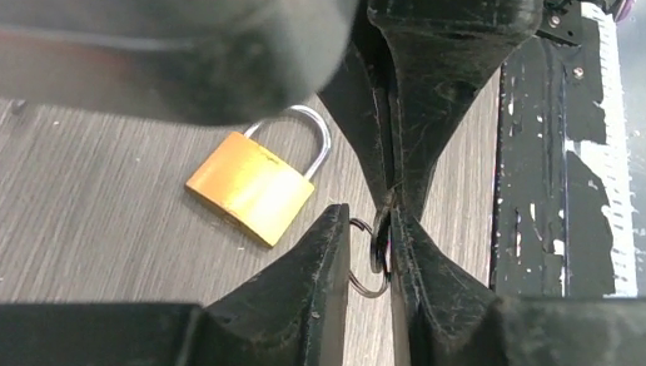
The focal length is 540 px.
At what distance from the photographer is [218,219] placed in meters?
0.35

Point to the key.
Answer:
(378, 242)

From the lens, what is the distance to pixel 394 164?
0.469ft

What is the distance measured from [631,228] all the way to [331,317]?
1.378ft

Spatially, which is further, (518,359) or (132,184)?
(132,184)

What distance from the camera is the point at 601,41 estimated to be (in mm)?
509

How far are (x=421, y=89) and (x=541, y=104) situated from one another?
15.55 inches

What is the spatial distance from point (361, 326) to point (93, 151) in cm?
20.0

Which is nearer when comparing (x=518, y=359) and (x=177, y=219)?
(x=518, y=359)

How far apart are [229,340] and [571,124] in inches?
18.71

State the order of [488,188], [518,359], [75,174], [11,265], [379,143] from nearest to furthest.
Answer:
1. [518,359]
2. [379,143]
3. [11,265]
4. [75,174]
5. [488,188]

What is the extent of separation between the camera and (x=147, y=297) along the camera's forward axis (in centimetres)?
32.5

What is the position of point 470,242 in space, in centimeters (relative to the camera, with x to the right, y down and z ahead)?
(10.8, 4.3, 39.1)

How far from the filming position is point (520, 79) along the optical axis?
463 millimetres

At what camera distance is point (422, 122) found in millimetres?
119

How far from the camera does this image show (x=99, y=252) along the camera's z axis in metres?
0.33

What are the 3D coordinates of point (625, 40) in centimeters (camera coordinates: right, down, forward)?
(31.1, -14.6, 52.0)

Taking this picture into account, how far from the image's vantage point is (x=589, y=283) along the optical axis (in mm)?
401
